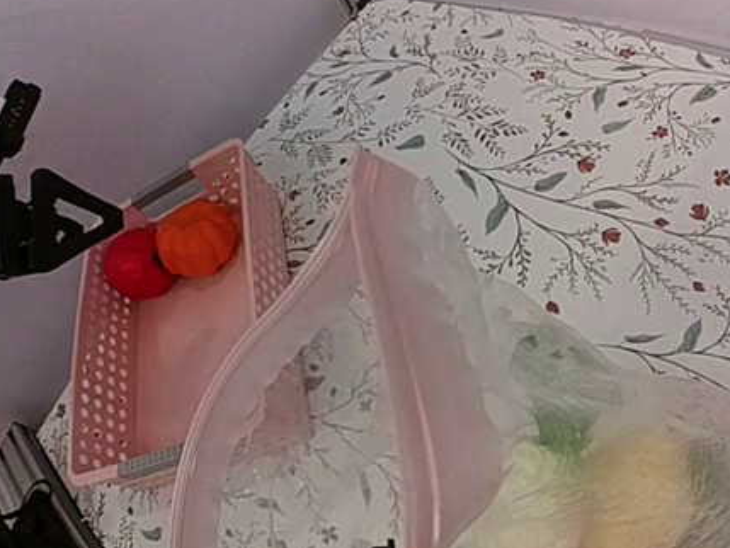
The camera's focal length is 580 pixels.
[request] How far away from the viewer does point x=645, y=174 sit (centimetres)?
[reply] 42.9
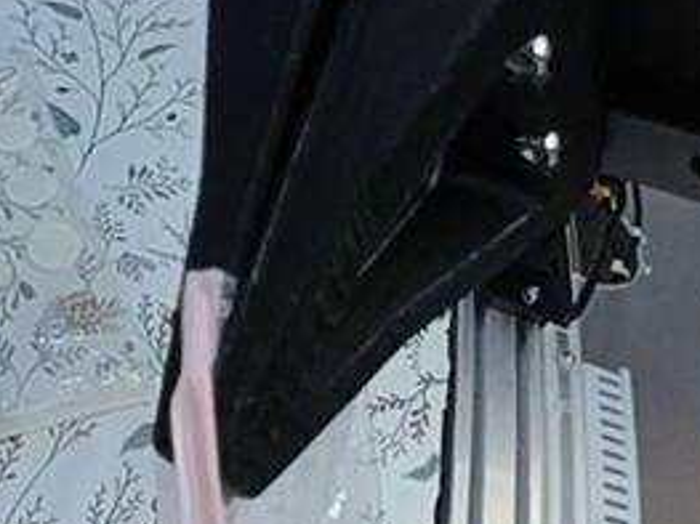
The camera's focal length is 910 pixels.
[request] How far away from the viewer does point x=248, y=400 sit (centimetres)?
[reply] 9.8
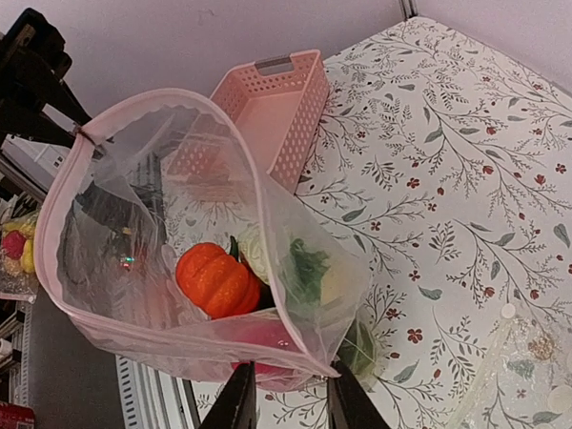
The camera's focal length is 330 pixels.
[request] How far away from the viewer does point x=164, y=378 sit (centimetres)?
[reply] 39.0
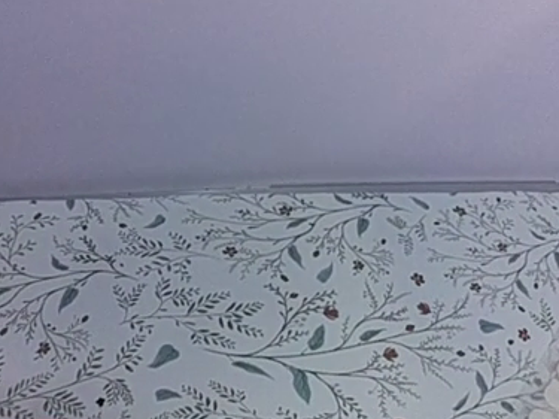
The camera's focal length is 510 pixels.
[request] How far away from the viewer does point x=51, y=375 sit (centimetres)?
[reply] 41.9
